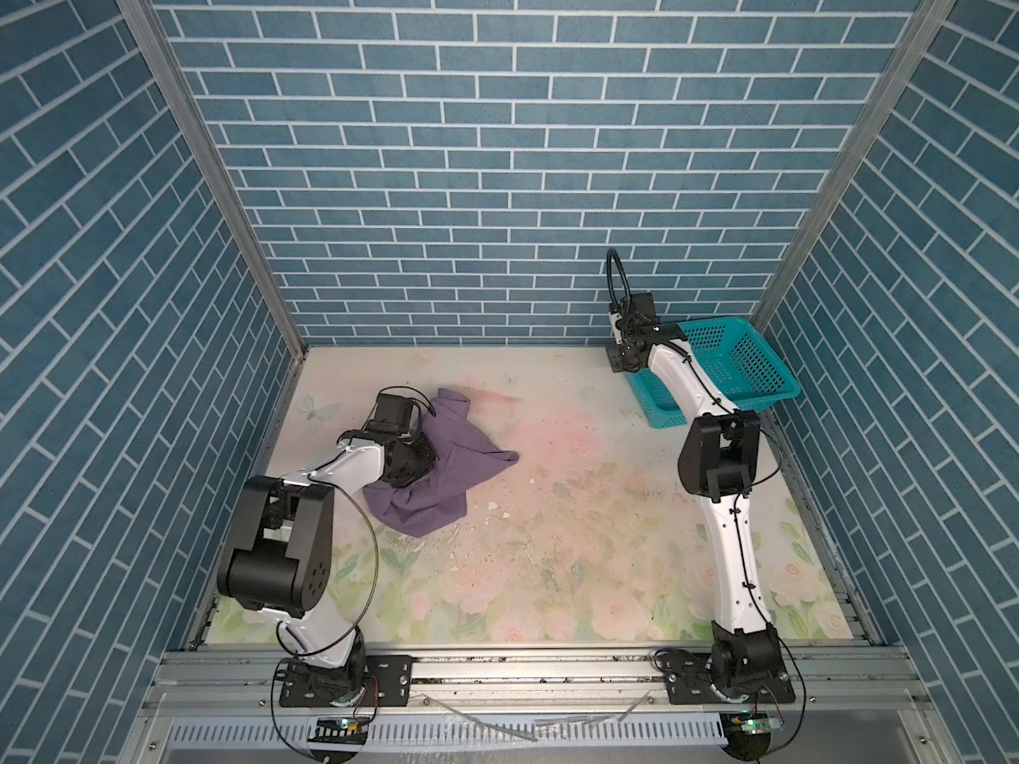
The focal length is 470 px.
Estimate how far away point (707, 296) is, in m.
1.154
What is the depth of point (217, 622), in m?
0.812
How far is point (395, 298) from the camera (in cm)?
115.6
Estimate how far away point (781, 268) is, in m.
1.075
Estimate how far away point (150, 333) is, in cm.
74.3
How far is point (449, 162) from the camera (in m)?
0.901
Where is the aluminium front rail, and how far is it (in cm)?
(896, 680), 77.4 cm
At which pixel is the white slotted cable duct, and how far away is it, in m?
(549, 732), 0.715 m
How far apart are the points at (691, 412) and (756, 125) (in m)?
0.571
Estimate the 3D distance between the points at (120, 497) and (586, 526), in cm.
77.1
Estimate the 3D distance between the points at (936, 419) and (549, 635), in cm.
69.9
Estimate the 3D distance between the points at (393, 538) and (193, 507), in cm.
36.3
